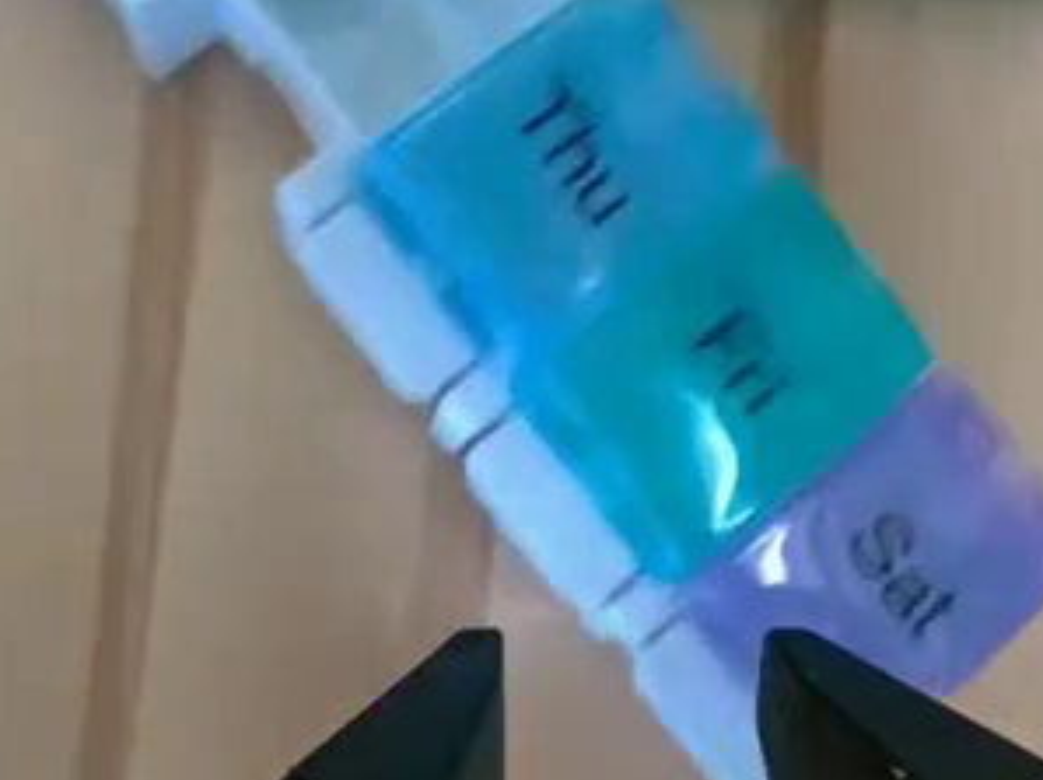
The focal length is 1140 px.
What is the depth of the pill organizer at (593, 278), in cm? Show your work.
True span ≈ 5.4 cm
Opposite edges: (366, 353), (720, 78)
Span in pixels = √((720 − 366)² + (353 − 78)²) = 448 px
Depth = focal length × true span ÷ span in pixels = 1140 × 5.4 ÷ 448 = 13.7 cm
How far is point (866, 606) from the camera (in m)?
0.13
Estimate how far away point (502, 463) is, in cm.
13.7
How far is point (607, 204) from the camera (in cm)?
12.9
